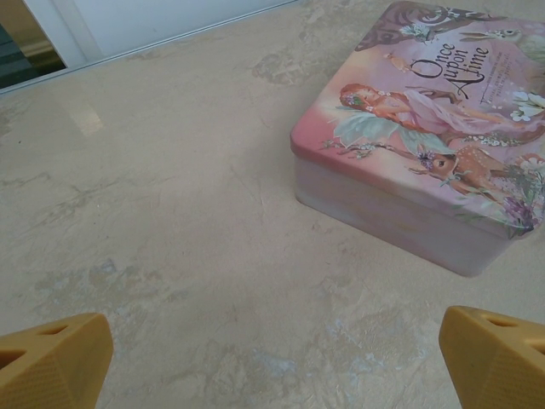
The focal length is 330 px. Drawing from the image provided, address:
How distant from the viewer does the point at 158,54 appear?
50.3cm

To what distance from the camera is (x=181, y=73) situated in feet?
1.540

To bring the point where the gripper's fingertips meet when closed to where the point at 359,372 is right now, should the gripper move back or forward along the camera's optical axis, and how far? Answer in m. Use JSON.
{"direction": "forward", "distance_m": 0.147}

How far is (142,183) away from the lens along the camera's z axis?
36.1 centimetres

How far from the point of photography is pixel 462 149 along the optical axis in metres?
0.240

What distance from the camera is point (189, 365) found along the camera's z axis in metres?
0.253

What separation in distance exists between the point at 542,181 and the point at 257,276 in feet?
0.719

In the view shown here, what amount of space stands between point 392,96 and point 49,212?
0.359 metres

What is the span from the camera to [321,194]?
29.6 cm

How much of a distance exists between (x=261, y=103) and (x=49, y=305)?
311 millimetres

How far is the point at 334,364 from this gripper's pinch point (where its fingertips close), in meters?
0.180

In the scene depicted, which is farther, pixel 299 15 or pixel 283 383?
pixel 299 15

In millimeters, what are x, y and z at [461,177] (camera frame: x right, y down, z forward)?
(132, -17, 225)

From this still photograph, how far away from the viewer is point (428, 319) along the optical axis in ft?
0.841

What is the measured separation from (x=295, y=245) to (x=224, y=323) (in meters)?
0.091

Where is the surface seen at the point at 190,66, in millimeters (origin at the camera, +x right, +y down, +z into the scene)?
(-114, -197, 478)

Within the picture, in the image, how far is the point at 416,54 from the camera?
12.14 inches

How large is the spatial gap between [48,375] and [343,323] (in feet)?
0.740

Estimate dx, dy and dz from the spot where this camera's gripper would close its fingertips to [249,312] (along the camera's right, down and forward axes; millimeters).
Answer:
(-17, 56, 179)

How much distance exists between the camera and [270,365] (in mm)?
248

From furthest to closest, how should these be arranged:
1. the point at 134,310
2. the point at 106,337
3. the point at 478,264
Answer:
the point at 134,310 > the point at 478,264 > the point at 106,337

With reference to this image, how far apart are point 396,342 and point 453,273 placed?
0.078 m

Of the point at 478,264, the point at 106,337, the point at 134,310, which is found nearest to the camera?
the point at 106,337

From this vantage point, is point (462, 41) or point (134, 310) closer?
point (134, 310)

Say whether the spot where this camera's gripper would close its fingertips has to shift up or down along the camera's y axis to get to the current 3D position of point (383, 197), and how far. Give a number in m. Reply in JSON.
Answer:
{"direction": "up", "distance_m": 0.038}

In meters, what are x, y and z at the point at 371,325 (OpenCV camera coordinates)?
(0.080, 0.096, 0.258)

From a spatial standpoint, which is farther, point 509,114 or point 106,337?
point 509,114
